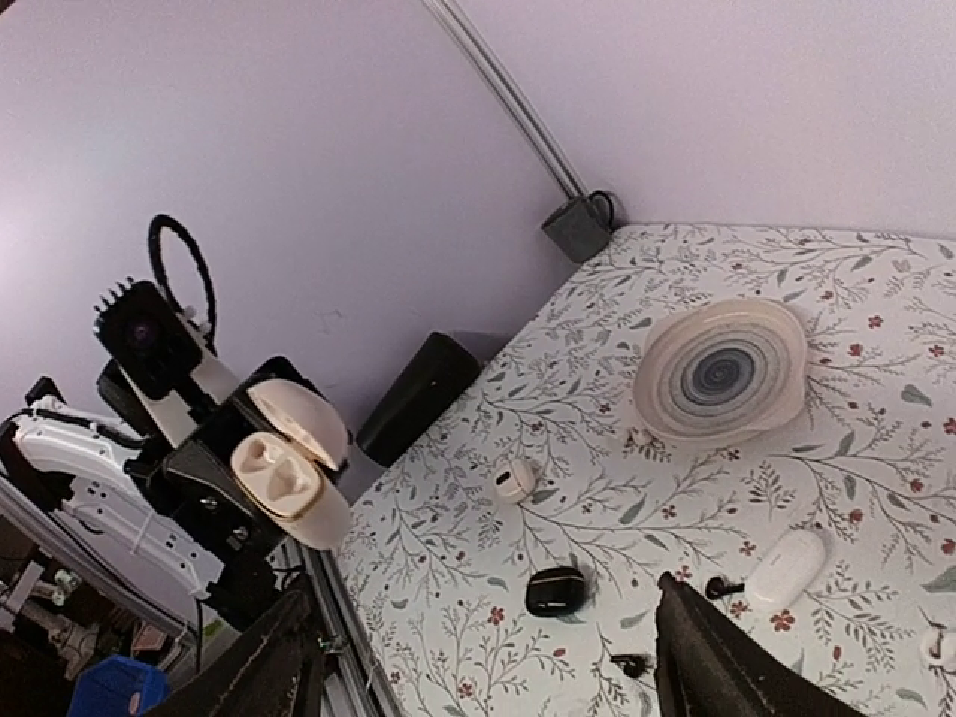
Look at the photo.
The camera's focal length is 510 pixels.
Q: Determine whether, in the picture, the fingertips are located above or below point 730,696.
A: above
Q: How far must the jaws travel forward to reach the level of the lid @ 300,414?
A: 7.0 cm
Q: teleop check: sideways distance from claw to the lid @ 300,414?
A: left 5.8 cm
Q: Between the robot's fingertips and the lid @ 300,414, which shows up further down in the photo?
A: the robot's fingertips
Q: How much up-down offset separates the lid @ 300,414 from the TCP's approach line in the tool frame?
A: up 0.4 cm
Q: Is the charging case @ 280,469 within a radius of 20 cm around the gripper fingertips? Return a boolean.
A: true
